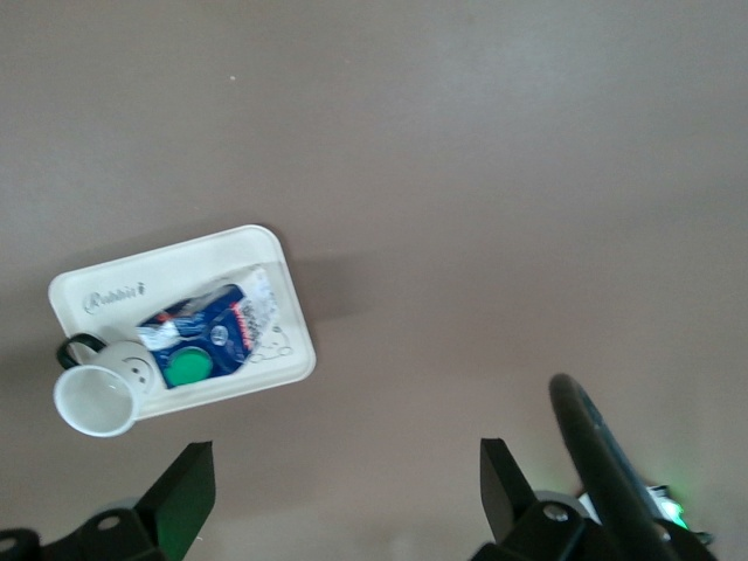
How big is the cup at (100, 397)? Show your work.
True span ~ 11.0 cm
Edge pixels: (93, 435), (110, 345)
Apparent span = sqrt((110 - 93)**2 + (435 - 345)**2) = 92 px
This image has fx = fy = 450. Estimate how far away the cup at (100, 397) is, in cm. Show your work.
Depth = focal length * true span / apparent span = 450 * 11.0 / 92 = 53.8 cm
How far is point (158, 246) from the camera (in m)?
0.575
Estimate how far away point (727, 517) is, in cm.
72.1
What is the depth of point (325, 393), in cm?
64.0
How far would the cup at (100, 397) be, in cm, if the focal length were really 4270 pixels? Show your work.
Depth = focal length * true span / apparent span = 4270 * 11.0 / 92 = 510.5 cm
